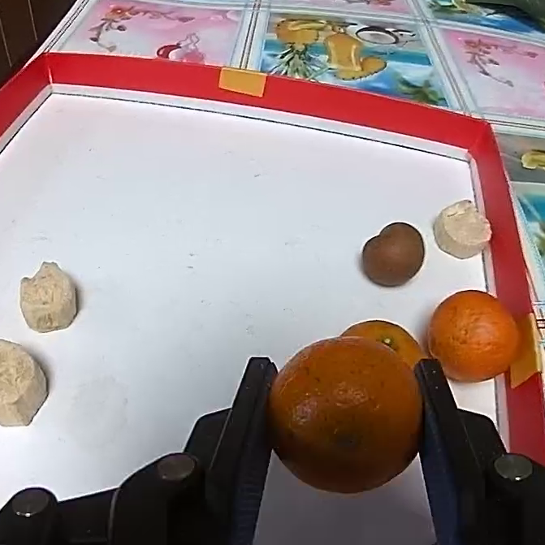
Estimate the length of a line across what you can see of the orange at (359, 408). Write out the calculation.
True size ≈ 3.2 cm
Edges: (270, 408), (422, 408)
Size in pixels = 422 − 270 = 152 px
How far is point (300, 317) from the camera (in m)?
0.180
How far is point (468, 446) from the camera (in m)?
0.083
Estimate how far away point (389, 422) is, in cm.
9.5
